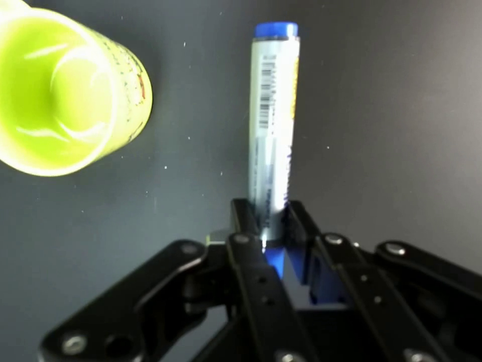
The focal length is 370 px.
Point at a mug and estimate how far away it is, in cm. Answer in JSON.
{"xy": [56, 87], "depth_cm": 28.0}
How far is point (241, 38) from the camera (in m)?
0.271
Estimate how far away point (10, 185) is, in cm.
31.1
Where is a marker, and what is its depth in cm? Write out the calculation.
Location: (275, 41)
Endpoints: (249, 132), (292, 136)
Size in the image = sqrt((292 - 249)^2 + (136 - 132)^2) = 43 px
Real size ≈ 1.7 cm
Distance from the camera = focal length * real size / size in the image = 370 * 1.7 / 43 = 14.6 cm
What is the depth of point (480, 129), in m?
0.276
